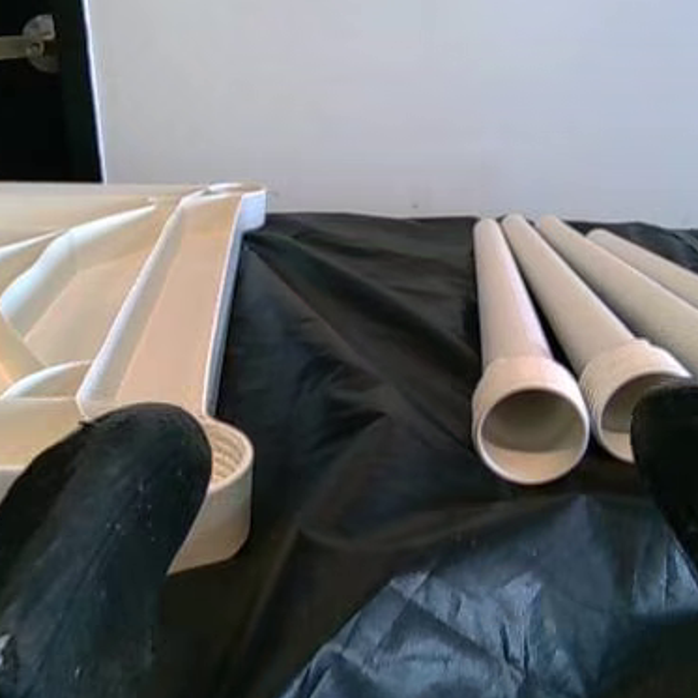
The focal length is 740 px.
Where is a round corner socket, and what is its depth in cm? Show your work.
Pixel: (545, 407)
Edge pixels: (530, 358), (530, 483)
Size in pixels = 483 - 358 = 125 px
Physical size ~ 5.4 cm
Distance from the camera = focal length * physical size / size in pixels = 740 * 5.4 / 125 = 32.0 cm
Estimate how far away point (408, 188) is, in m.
0.827
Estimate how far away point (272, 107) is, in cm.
80.5
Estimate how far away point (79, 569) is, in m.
0.065
